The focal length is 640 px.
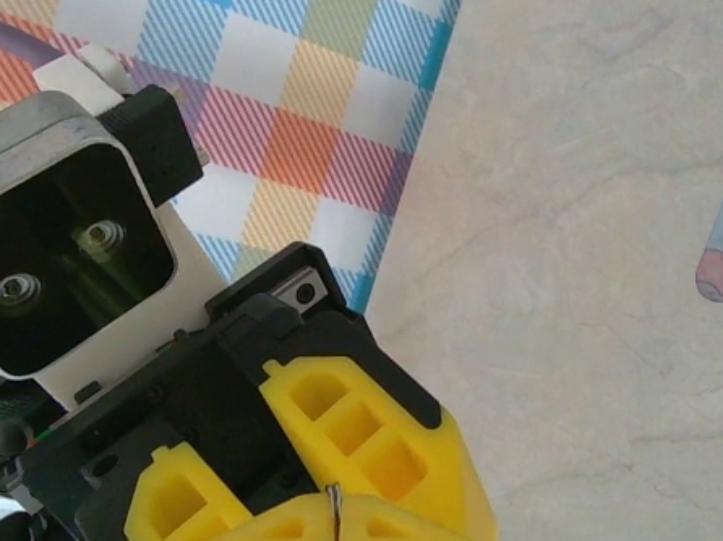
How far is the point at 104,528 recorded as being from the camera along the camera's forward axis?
12.0 cm

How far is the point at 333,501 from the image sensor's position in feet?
0.283

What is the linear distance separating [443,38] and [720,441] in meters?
0.641

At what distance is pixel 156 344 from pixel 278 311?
0.116 ft

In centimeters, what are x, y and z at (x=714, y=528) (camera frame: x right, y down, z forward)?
(20.5, 15.1, 37.5)

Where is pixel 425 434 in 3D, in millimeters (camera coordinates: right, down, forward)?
(12, 32, 124)

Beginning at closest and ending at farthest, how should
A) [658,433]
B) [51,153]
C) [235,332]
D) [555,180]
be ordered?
[51,153]
[235,332]
[658,433]
[555,180]

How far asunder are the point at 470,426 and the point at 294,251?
17.80 inches

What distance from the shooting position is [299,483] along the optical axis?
0.170 metres

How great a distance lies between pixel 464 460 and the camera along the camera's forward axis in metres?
0.122

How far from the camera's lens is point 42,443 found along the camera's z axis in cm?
14.0

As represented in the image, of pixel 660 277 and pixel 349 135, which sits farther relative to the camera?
pixel 349 135

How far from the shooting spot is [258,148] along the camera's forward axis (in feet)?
2.597

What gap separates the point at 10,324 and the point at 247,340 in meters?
0.050

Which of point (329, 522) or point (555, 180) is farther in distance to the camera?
point (555, 180)

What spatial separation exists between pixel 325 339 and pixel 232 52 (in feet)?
2.252

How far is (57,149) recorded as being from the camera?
10.6 cm

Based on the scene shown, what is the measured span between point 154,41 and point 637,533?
671mm

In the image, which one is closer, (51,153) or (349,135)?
(51,153)

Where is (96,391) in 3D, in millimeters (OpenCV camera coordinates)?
(-66, 30, 154)

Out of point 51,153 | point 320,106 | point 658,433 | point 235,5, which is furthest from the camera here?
point 320,106

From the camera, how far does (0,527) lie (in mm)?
419

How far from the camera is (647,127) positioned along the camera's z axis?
0.488 m
